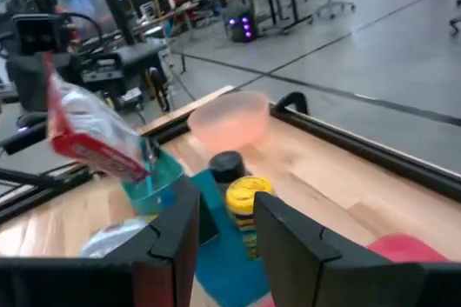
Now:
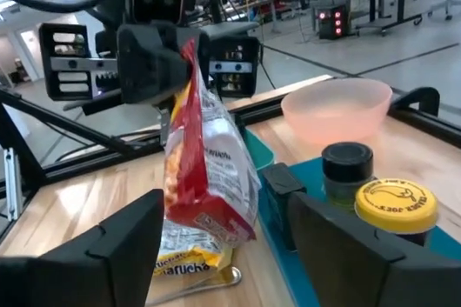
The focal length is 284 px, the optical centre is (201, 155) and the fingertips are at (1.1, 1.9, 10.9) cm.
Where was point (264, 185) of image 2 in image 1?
[173, 196]
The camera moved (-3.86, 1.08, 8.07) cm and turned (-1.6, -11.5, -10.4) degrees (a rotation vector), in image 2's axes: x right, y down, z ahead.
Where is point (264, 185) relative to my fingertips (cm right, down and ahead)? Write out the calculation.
In image 1: (173, 196)
Lens distortion: small
With the camera's turn undone = (173, 196) rotated by (1.6, 11.5, 10.4) degrees = (224, 187)
Shift in x = 224 - 264 = -40 px
Pixels from centre = 224 - 201 = 23 px
Depth = (focal length * move right - pixels from centre * move ahead) / shift = (284 * (-3.86) - 23 * 8.07) / (-40) = (-1096.24 - 185.61) / (-40) = -1281.85 / (-40) = 32.0 cm
Right of the camera = (x - centre x) * depth / focal length = (264 - 201) * 32.0 / 284 = 7.1 cm
Down from the camera = (y - centre y) * depth / focal length = (185 - 155) * 32.0 / 284 = 3.4 cm
From the fingertips = (right, down, depth) - fingertips = (7.1, 3.4, 32.0) - (1.1, 1.9, 10.9) = (6.0, 1.5, 21.1) cm
Would closing now pinch that exact spot? no
